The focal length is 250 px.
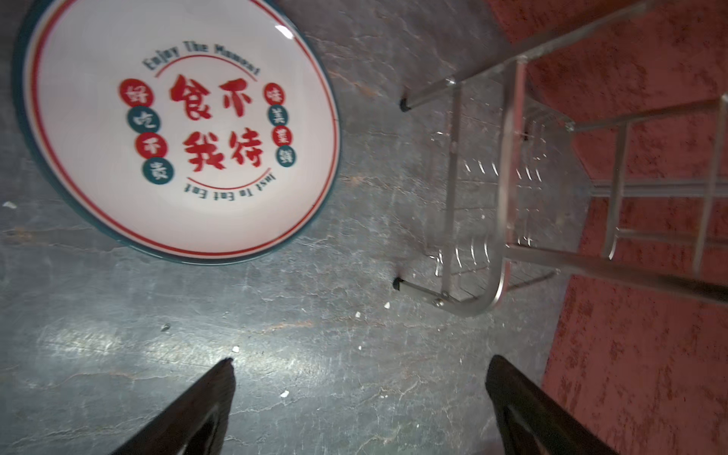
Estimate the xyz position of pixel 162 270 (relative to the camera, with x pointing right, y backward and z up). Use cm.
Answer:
(-17.1, -21.9, -3.6)

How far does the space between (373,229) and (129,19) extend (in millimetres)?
272

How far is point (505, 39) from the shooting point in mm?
450

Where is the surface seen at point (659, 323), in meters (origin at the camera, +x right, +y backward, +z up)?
(0.702, -0.600, -0.216)

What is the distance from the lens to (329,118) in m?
0.241

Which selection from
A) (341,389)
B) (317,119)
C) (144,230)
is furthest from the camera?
(341,389)

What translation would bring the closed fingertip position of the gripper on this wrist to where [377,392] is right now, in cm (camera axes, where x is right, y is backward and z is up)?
(2.3, -26.9, -17.1)

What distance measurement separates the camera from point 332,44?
0.282 metres

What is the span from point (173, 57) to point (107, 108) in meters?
0.055

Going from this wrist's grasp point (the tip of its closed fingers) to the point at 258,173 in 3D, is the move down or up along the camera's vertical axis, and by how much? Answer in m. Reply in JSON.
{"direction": "up", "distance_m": 0.093}

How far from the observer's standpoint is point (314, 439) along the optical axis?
314mm

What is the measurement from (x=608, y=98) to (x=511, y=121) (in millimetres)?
494

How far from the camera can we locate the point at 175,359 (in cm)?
23.0

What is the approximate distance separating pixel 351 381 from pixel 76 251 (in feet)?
0.995

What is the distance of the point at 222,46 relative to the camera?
202 millimetres

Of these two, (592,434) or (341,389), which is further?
(341,389)

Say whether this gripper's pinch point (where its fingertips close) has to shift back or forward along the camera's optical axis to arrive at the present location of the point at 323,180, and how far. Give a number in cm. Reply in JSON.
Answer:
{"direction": "forward", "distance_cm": 14.7}

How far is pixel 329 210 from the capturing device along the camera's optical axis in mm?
298

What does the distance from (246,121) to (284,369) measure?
0.799ft

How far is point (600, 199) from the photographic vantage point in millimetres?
773

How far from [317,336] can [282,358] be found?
43 mm

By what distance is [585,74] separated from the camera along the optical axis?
48.5 cm

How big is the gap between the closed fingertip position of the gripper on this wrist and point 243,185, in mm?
179

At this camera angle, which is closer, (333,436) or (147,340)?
(147,340)

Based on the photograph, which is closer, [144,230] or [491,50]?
[144,230]

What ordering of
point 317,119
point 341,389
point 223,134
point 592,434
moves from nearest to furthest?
1. point 592,434
2. point 223,134
3. point 317,119
4. point 341,389

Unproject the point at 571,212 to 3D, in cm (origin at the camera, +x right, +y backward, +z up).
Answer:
(55.3, -67.1, 3.3)
